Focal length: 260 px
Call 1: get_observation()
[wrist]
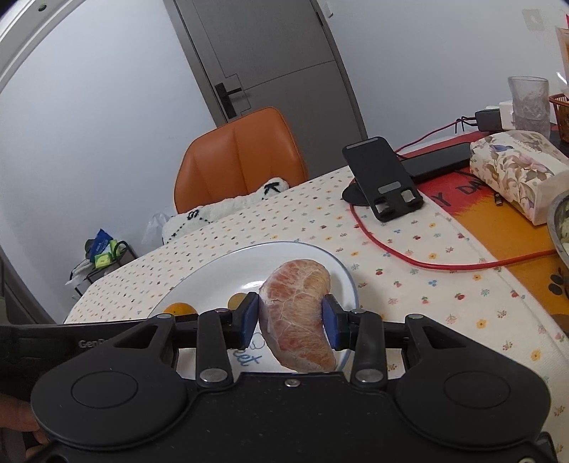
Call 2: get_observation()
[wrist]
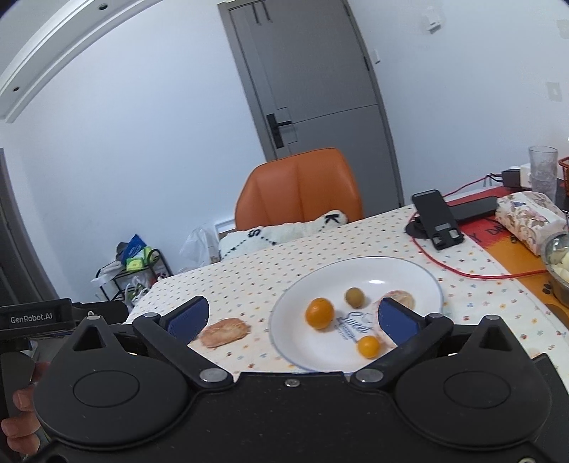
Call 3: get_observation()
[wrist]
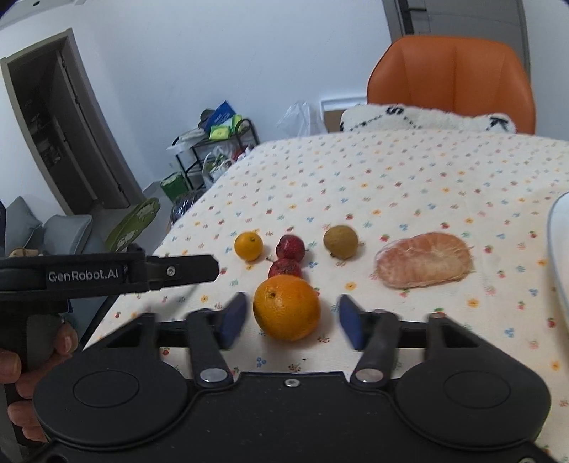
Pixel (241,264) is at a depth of 23.3 centimetres.
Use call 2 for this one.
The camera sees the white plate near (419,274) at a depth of 30.9 centimetres.
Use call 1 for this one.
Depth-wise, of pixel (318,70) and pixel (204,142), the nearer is pixel (204,142).
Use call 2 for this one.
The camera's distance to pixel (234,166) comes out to 173.6 centimetres.
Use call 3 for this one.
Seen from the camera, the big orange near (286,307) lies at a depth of 14.8 centimetres.
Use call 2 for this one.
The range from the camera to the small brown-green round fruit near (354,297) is 33.0 centimetres.
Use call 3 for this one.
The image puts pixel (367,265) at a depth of 19.5 centimetres.
